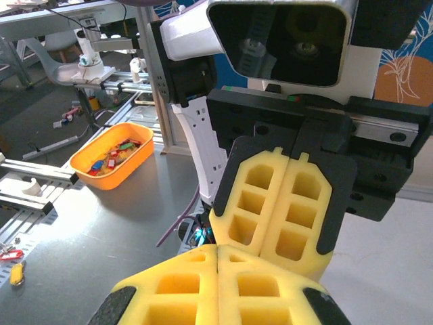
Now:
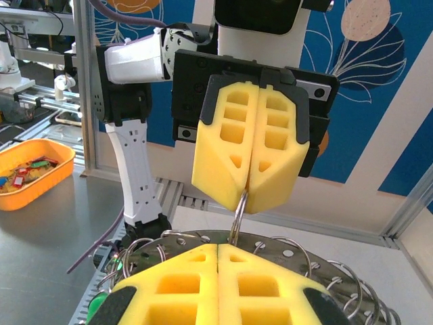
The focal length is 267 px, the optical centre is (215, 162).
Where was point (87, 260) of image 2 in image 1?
[173, 233]
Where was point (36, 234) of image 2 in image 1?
[129, 210]
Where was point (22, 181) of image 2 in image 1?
[114, 162]
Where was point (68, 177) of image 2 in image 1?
[150, 155]
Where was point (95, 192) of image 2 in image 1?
[174, 168]
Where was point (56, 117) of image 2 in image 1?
[135, 99]
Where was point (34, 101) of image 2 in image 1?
[116, 87]
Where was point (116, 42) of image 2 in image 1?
[172, 14]
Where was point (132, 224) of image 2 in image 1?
[209, 203]
